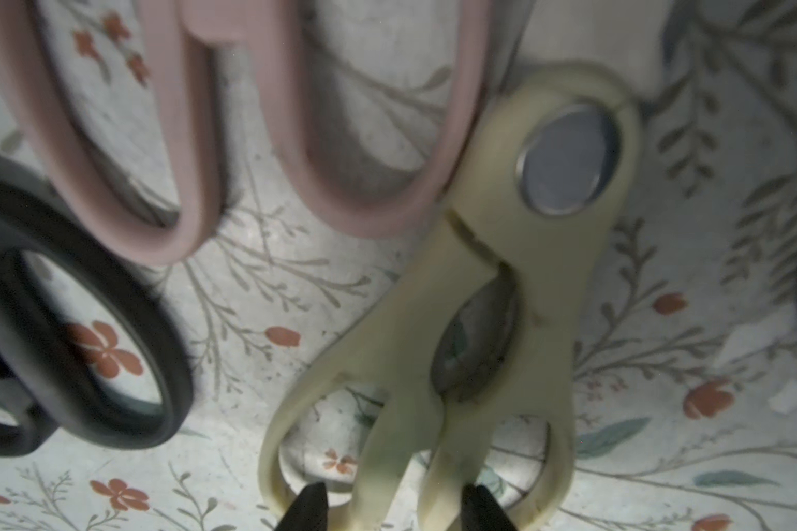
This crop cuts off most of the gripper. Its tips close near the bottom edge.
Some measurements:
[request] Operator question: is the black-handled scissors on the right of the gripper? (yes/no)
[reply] no
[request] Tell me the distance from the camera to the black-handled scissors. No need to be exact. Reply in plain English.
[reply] Along the camera's viewing axis, the black-handled scissors are 86 mm out.
